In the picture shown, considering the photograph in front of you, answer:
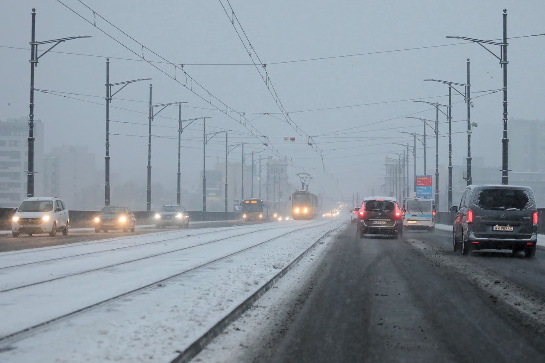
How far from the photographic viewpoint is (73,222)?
3884 centimetres

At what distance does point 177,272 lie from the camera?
1275 centimetres

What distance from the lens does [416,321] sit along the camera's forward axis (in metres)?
7.86

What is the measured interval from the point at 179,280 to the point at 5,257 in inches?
300

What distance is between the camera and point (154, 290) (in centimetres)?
986

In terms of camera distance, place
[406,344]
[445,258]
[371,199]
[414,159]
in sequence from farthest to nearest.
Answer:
1. [414,159]
2. [371,199]
3. [445,258]
4. [406,344]

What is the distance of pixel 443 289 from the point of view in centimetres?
1079

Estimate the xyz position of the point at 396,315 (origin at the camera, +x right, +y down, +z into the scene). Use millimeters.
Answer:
(1576, 1706, 8281)

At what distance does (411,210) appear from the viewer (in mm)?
40000

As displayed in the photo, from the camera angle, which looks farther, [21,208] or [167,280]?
[21,208]

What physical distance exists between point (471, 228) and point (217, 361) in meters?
13.3

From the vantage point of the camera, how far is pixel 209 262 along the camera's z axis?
1473cm

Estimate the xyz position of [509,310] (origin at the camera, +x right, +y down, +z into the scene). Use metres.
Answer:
(3.14, 1.71, 8.61)

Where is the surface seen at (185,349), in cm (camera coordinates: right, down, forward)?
(-78, 151, 583)

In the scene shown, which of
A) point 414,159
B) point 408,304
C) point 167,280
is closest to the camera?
point 408,304

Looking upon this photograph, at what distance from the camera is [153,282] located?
1101 centimetres

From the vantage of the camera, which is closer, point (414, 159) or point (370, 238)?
point (370, 238)

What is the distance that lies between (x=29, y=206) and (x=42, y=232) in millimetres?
1308

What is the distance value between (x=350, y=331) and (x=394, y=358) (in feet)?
4.18

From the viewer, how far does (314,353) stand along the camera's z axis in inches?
243

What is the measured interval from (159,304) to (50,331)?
1.89 metres

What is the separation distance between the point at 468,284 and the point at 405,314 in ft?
11.5

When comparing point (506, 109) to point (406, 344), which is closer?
point (406, 344)
